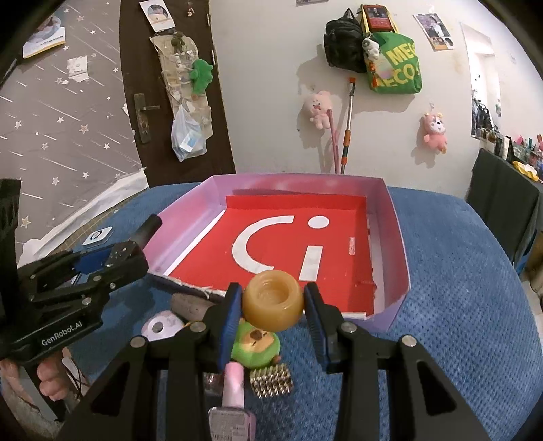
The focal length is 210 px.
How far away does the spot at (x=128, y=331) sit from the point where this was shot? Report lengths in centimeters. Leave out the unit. 19
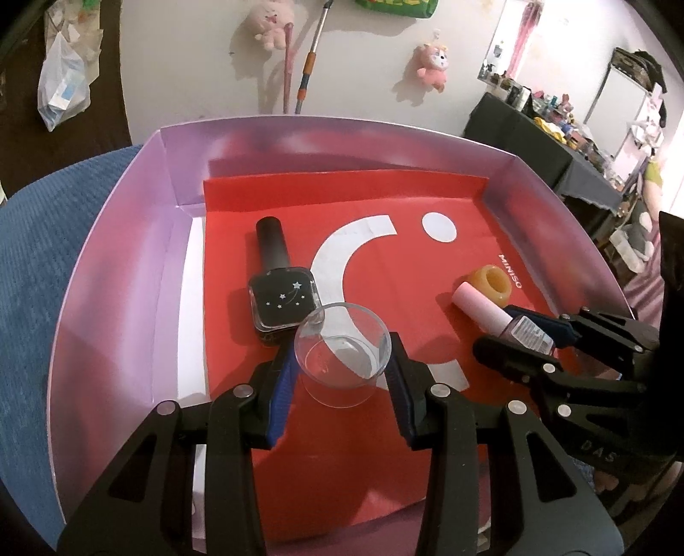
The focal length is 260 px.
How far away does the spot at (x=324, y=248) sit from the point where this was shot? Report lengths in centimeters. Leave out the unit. 17
